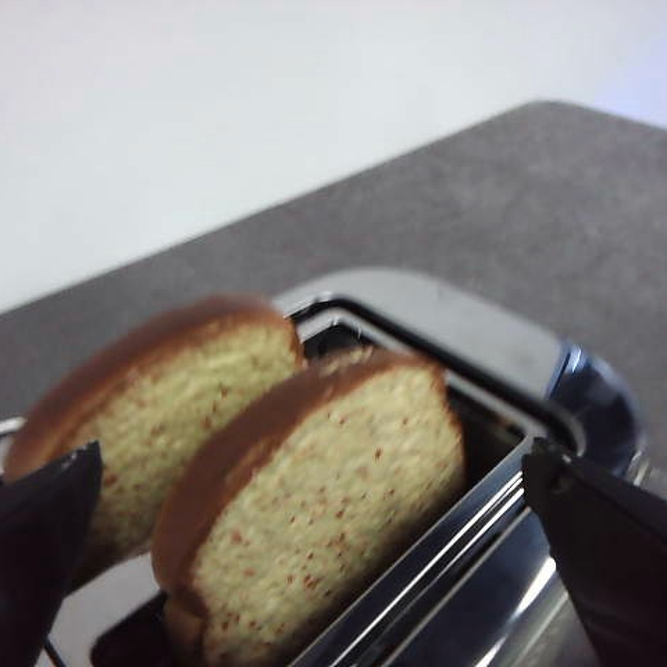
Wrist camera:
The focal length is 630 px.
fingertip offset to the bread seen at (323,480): right 0.002m, down 0.024m, forward 0.029m
